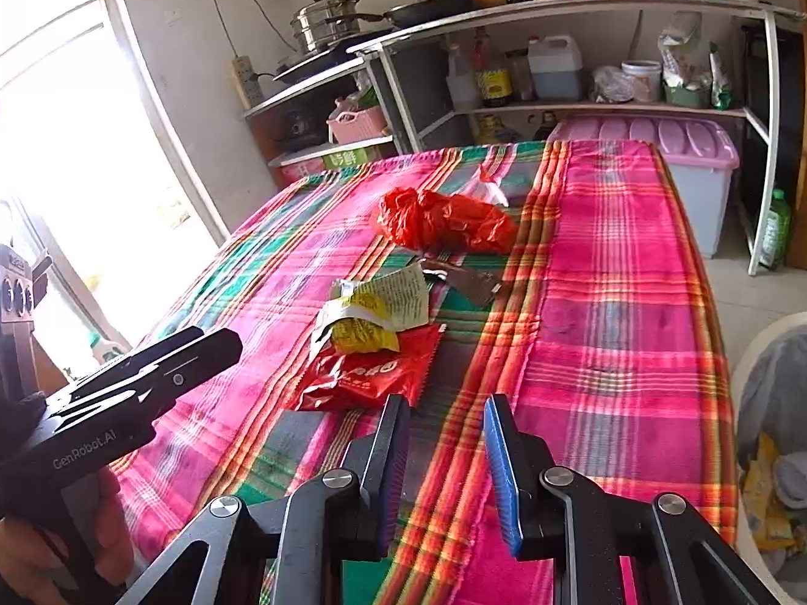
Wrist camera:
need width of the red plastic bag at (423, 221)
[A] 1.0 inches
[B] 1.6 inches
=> B
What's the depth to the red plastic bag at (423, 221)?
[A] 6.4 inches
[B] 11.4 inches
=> B
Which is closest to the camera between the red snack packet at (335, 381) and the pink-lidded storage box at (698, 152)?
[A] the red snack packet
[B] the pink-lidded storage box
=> A
